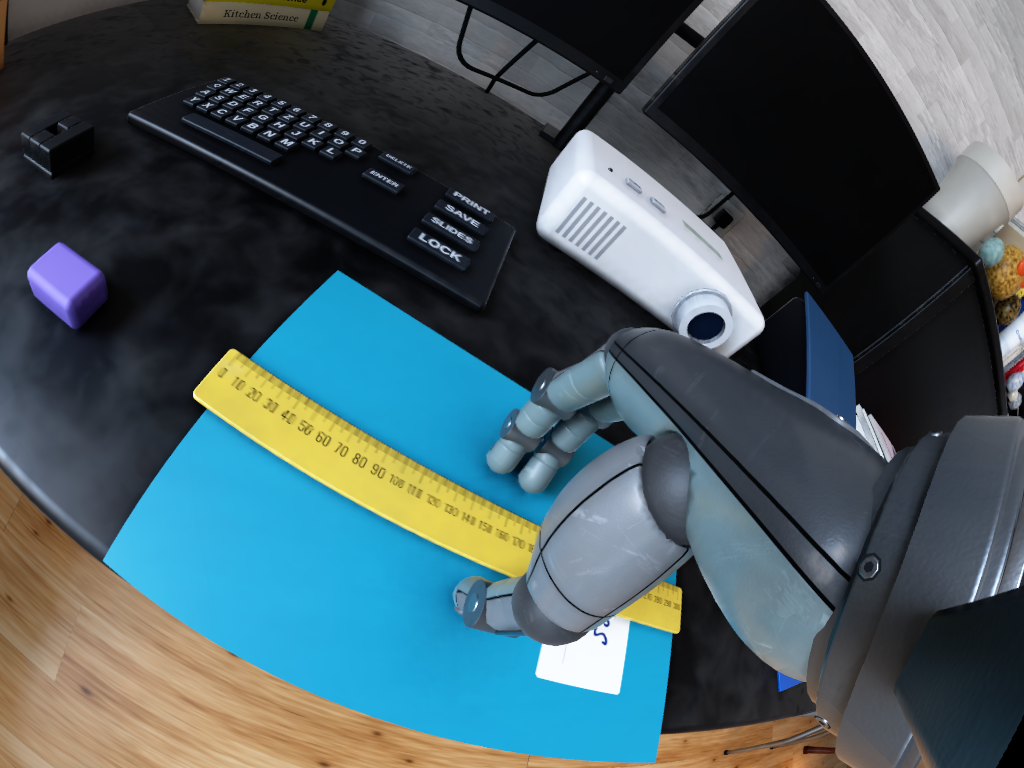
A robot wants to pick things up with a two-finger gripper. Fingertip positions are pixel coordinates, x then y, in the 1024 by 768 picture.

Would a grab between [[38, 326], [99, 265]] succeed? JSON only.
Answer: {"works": true}

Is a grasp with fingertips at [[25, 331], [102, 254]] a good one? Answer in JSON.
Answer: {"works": true}

